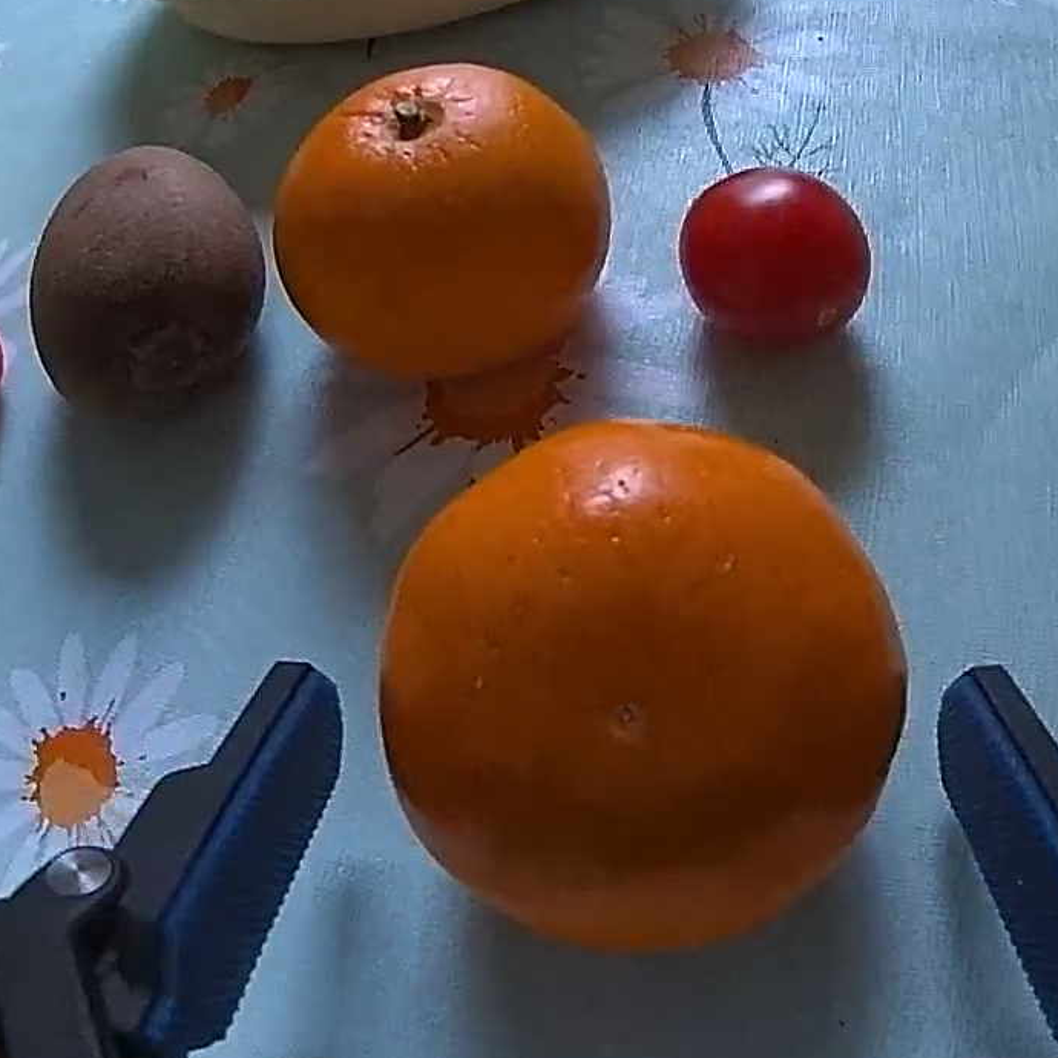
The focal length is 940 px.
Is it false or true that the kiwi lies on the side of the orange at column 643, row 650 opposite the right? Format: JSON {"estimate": "true"}
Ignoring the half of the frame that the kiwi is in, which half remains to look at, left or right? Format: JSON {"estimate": "right"}
